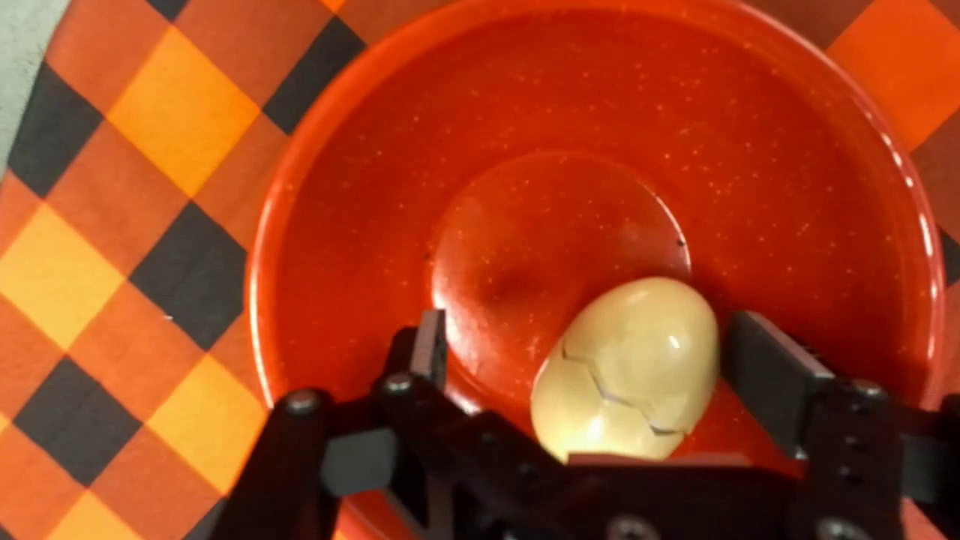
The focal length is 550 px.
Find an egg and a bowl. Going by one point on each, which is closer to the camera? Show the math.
Egg: pixel (625, 383), depth ≈ 15.0 cm
Bowl: pixel (565, 147), depth ≈ 17.3 cm
Comparison: 15.0 < 17.3
Closer to the camera: egg
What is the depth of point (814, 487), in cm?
8.3
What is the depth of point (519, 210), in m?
0.180
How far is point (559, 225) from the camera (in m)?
0.180
